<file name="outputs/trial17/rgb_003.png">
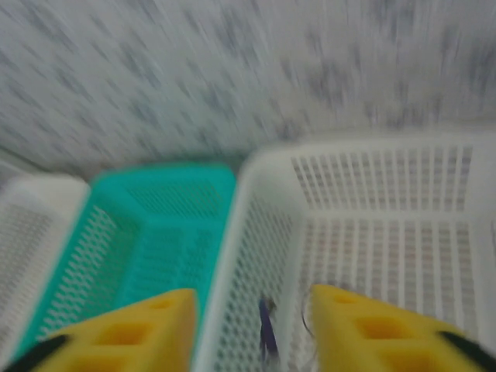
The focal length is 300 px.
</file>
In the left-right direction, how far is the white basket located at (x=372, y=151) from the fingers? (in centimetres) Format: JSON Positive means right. {"right_cm": 11.7}
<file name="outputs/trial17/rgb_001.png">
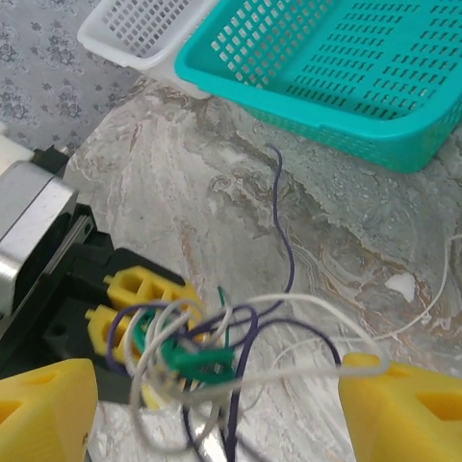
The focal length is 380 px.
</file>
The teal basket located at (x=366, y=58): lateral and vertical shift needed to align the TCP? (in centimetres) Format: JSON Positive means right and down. {"right_cm": 15.4, "down_cm": -7.0}
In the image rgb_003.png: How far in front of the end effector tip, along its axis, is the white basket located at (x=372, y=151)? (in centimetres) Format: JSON {"value_cm": 20.5}
